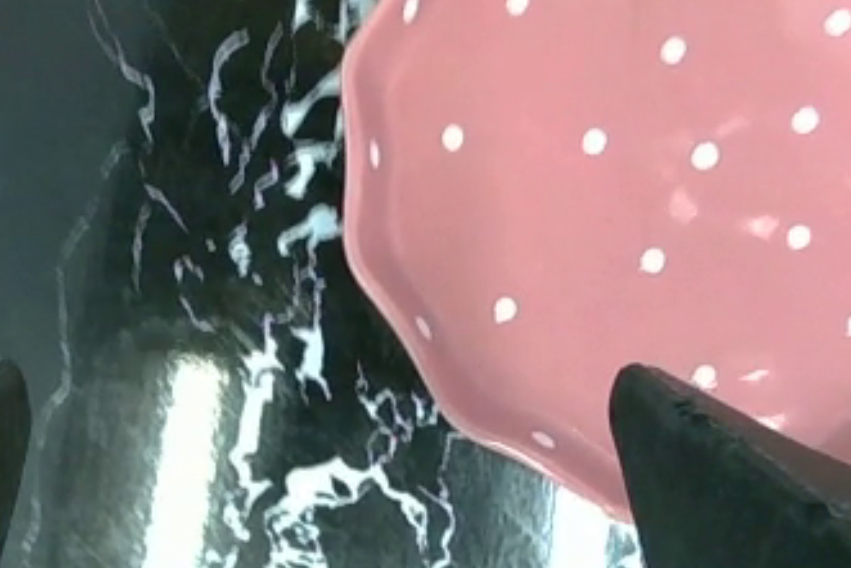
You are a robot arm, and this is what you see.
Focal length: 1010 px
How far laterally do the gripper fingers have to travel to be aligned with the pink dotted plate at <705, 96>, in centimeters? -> 10.3 cm right
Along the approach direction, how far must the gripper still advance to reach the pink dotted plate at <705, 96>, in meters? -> 0.135 m
